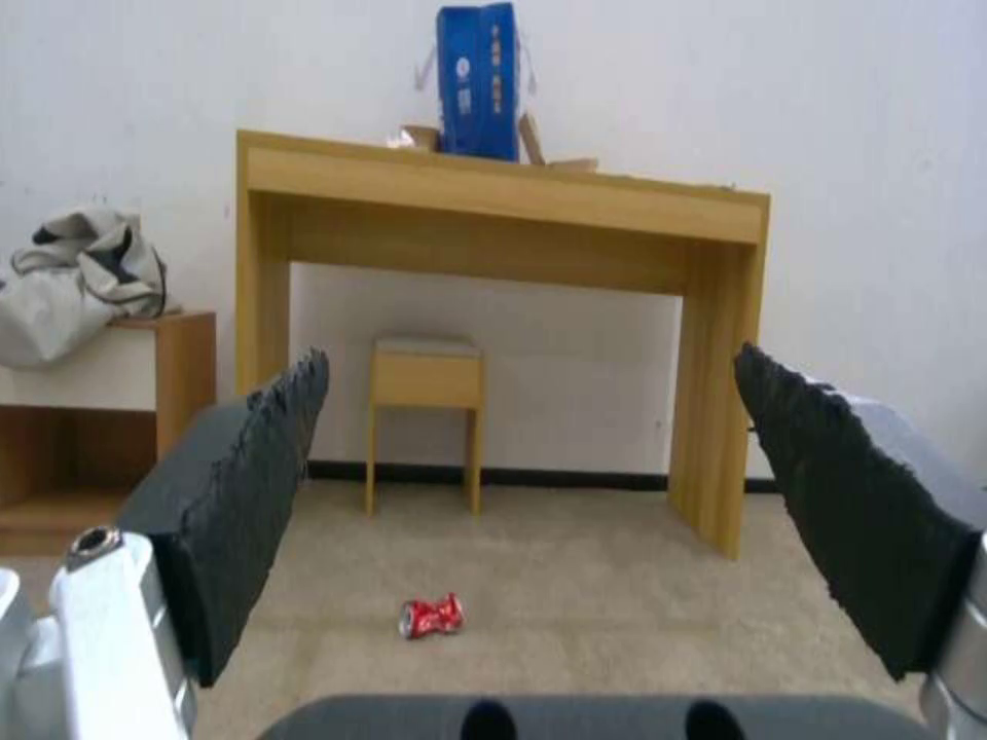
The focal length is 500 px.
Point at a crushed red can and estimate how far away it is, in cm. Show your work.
Pixel: (432, 616)
Edges: (399, 622), (461, 611)
Span in pixels = sqrt((461 - 399)^2 + (622 - 611)^2) = 63 px
Physical span: about 12.7 cm
Distance from the camera = focal length * physical span / span in pixels = 500 * 12.7 / 63 = 100.8 cm
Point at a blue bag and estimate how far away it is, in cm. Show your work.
Pixel: (478, 82)
Edges: (437, 82), (518, 82)
Span in pixels = 518 - 437 = 81 px
Physical span: about 21.5 cm
Distance from the camera = focal length * physical span / span in pixels = 500 * 21.5 / 81 = 132.7 cm
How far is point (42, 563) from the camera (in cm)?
115.3
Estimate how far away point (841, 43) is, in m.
1.783
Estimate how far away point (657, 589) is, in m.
1.256
